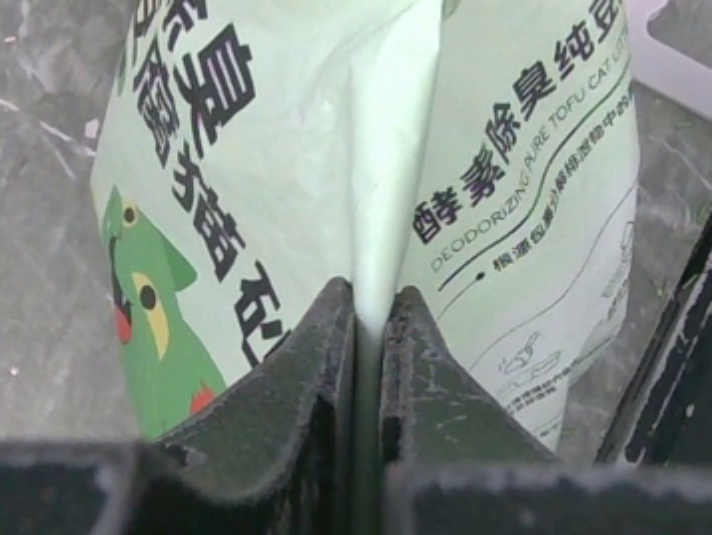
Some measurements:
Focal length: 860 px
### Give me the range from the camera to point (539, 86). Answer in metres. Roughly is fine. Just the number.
0.18

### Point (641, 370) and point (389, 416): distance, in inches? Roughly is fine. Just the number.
12

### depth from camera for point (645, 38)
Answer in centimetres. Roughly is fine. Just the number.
37

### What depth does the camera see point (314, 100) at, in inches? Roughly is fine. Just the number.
6

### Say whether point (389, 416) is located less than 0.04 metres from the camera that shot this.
No.

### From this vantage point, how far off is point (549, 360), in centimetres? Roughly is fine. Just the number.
23

